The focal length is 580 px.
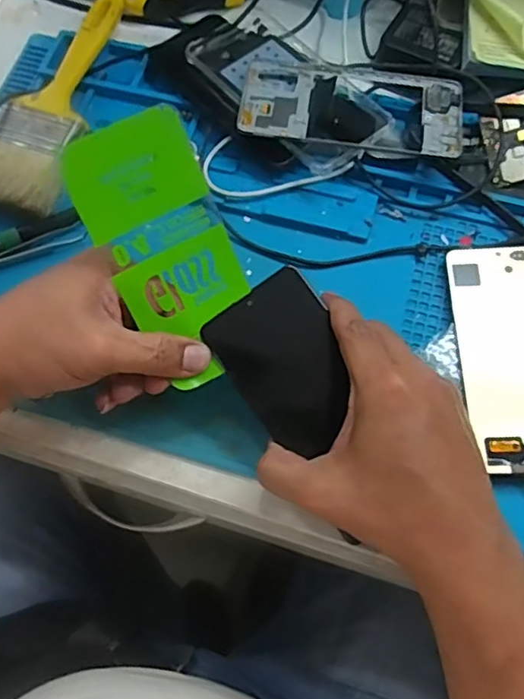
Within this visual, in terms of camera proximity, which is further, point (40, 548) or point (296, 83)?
point (40, 548)

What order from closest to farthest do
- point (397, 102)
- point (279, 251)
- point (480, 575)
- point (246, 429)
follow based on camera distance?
point (480, 575) < point (246, 429) < point (279, 251) < point (397, 102)

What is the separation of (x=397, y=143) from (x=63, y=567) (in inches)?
19.63

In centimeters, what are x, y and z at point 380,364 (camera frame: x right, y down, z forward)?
(6.2, 0.8, 30.7)

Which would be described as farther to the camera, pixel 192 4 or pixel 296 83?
pixel 192 4

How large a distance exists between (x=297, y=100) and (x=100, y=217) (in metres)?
0.21

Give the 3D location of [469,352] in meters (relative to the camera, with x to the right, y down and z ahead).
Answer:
(0.137, 0.002, 0.387)

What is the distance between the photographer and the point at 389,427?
0.971 ft

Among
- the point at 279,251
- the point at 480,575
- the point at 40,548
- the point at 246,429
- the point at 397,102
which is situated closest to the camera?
the point at 480,575

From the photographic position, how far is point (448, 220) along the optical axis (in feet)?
1.43

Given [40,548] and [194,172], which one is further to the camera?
[40,548]

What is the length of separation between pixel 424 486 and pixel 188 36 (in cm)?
40.0

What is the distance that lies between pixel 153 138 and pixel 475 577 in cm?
27.4

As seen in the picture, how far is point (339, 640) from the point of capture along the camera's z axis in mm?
503

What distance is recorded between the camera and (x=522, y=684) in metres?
0.27

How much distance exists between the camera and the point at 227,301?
35.3 centimetres

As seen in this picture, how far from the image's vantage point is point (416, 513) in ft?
0.95

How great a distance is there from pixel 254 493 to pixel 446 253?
218mm

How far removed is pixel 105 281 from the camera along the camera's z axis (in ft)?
1.05

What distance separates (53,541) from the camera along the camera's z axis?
59.1cm

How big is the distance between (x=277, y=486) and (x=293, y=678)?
26.6 centimetres

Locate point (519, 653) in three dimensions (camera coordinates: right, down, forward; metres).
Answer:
(0.119, 0.141, 0.272)

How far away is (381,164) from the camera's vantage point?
445mm
